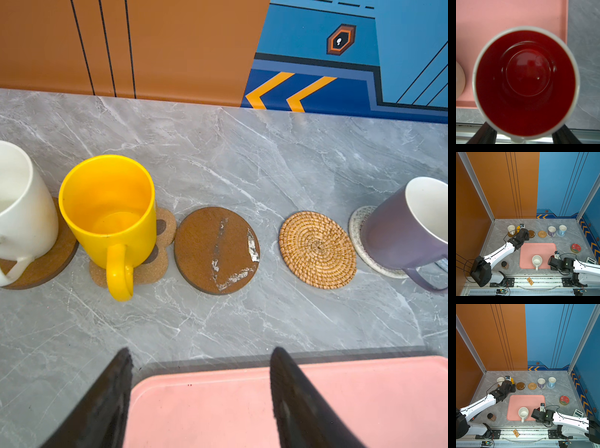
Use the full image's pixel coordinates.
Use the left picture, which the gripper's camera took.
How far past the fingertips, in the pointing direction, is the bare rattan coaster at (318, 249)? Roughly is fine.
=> 23 cm.
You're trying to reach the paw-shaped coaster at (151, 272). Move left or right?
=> Left.
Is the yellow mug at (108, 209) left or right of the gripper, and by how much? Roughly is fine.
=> Left 11 cm.
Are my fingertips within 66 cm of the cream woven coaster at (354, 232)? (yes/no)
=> Yes.
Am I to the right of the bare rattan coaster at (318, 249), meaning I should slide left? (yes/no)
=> No.
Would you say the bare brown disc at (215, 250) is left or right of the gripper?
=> Right.
